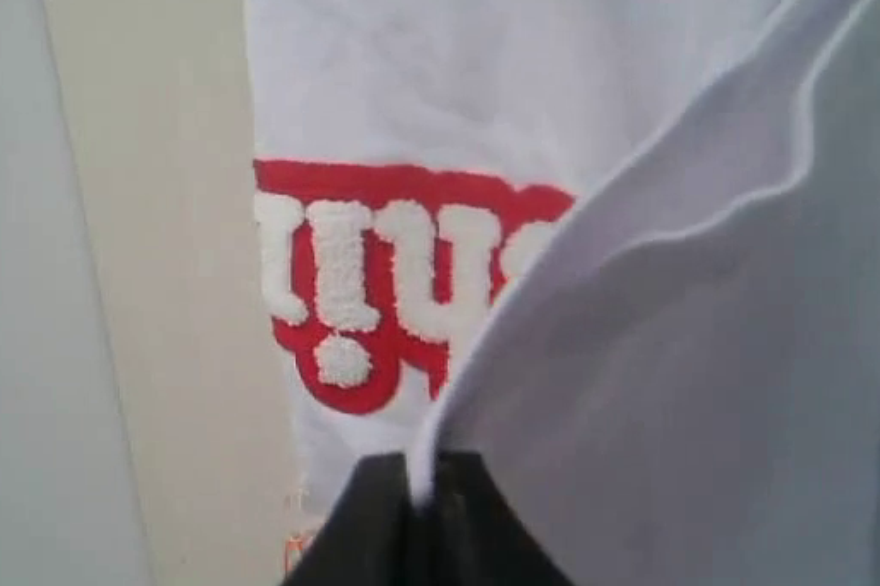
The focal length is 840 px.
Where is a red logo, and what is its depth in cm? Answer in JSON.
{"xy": [387, 262], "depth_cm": 26.8}
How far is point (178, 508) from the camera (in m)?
0.480
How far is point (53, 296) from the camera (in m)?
0.472
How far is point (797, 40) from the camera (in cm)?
17.2
